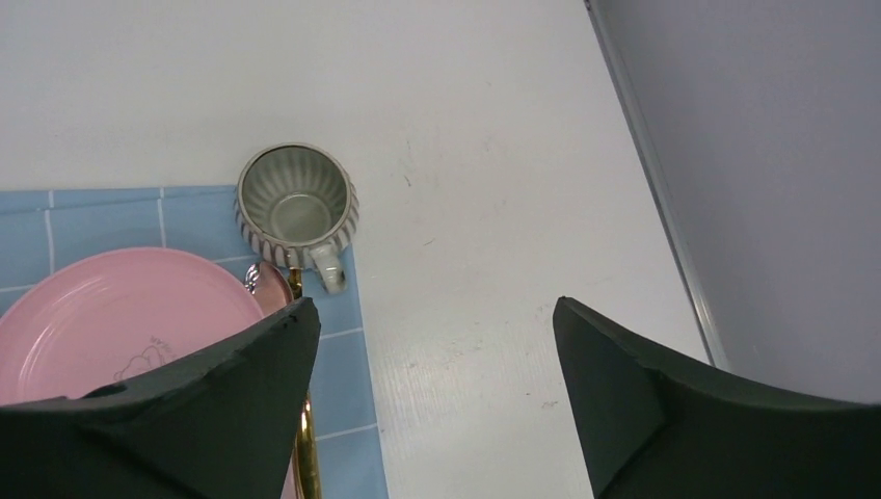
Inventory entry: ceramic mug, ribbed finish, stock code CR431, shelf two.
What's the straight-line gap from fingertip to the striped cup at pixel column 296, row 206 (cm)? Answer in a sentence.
The distance from the fingertips to the striped cup at pixel column 296, row 206 is 30.7 cm.

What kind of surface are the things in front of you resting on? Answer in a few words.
A scuffed white tabletop

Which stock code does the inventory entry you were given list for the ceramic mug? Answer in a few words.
Stock code CR431

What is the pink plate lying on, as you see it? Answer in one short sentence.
The pink plate is on a blue cloth with white lines.

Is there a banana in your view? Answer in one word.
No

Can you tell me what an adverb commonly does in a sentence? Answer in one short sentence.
An adverb commonly modifies a verb, an adjective or another adverb.

